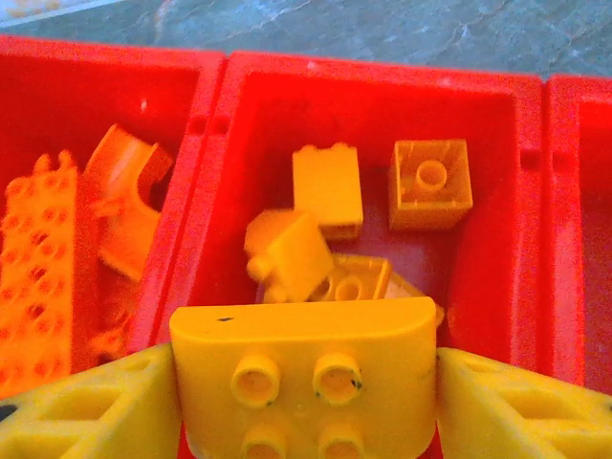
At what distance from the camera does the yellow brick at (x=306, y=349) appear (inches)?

3.1

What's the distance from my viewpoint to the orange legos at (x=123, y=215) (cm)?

18.4

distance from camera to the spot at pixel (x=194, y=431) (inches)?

3.3

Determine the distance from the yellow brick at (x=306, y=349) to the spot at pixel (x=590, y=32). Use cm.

26.4

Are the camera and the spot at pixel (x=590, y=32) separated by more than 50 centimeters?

No.

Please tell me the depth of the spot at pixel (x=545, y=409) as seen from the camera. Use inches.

2.7

